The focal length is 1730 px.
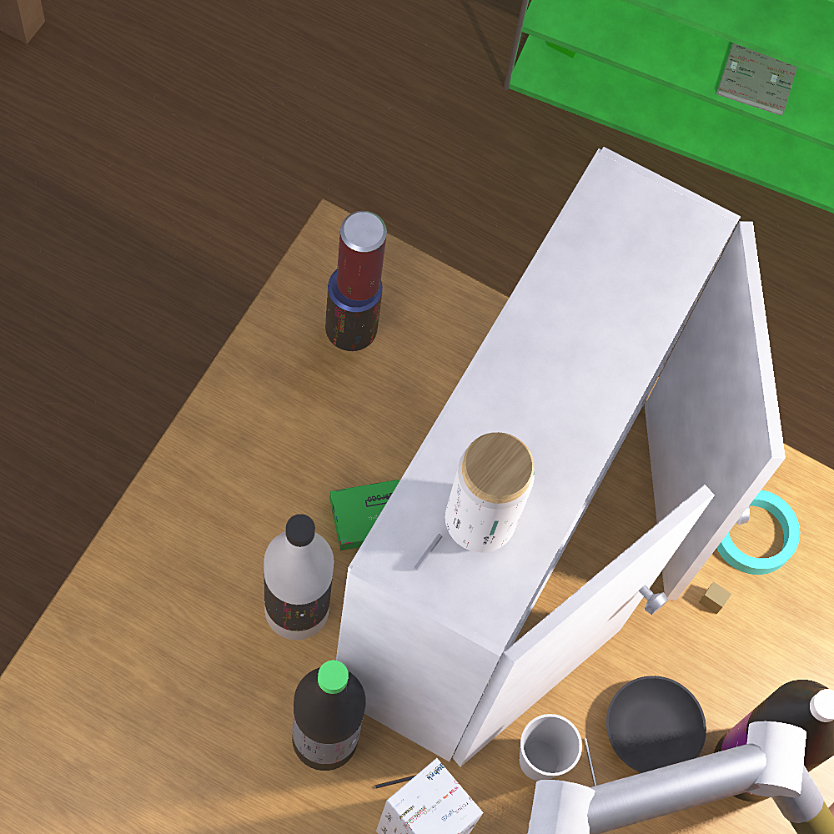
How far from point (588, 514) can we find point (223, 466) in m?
0.45

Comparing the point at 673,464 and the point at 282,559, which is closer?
the point at 282,559

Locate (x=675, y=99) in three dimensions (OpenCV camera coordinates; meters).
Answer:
(0.479, -0.587, 3.193)

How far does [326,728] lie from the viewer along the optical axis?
5.887 feet

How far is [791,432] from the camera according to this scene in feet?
9.75

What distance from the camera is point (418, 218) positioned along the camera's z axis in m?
3.07

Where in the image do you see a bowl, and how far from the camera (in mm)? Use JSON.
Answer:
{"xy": [655, 723], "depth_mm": 2023}

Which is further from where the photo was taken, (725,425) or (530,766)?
(530,766)

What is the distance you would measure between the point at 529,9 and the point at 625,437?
1146mm

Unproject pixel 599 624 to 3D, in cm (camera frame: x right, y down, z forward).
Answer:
(19.2, 21.8, 181.7)

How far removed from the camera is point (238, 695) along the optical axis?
2002 mm

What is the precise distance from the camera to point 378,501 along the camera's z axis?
81.81 inches

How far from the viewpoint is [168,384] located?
2916 millimetres

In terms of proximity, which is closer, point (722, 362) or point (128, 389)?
point (722, 362)

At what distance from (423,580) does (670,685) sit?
569 mm

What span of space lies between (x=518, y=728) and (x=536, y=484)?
1.647 ft

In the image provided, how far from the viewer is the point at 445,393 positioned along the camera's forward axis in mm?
2167

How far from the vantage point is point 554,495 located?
160.7 centimetres
